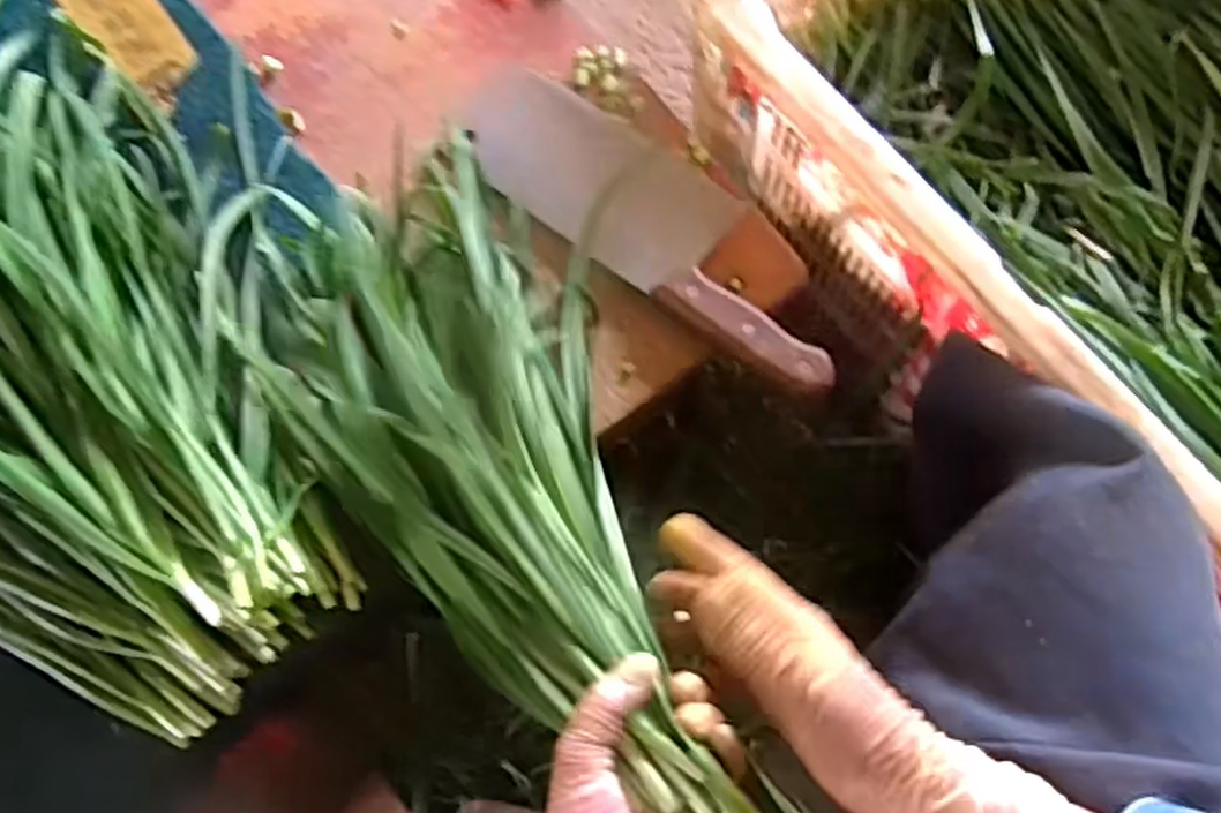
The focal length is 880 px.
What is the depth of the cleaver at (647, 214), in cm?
54.8
